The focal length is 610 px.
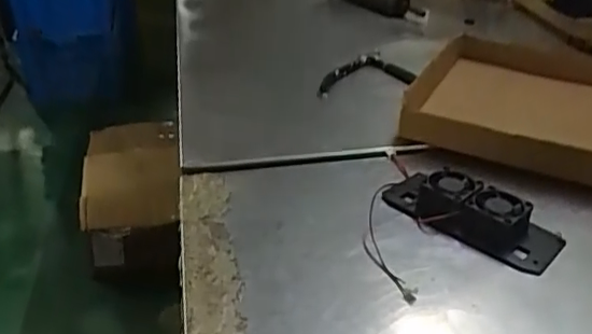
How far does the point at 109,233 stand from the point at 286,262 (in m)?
1.264

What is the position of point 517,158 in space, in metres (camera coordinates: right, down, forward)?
(0.198, -0.007, 0.549)

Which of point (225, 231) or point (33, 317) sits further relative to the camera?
point (33, 317)

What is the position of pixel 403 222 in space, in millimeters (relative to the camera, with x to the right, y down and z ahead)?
(87, 45, 495)

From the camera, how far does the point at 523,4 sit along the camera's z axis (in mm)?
1006

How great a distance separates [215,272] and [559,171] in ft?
1.037

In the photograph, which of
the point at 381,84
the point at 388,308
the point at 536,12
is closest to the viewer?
the point at 388,308

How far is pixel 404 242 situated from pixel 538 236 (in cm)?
10.4

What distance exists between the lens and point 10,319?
61.19 inches

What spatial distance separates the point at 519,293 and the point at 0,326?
148.8 centimetres

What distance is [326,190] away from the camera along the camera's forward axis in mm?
534

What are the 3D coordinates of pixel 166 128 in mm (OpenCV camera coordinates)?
(-415, -122, 1960)

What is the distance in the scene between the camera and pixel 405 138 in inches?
23.30

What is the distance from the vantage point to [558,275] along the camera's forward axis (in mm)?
443

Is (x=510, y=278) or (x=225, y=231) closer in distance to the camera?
(x=510, y=278)

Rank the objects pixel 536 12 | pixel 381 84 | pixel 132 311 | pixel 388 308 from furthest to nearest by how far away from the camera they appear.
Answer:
pixel 132 311, pixel 536 12, pixel 381 84, pixel 388 308

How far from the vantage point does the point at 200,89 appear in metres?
1.017

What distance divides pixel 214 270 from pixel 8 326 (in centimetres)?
134.1

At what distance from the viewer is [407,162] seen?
1.884 ft

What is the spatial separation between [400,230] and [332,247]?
59 mm

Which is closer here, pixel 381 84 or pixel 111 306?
pixel 381 84

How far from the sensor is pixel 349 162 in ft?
1.875

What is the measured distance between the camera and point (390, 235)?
480mm
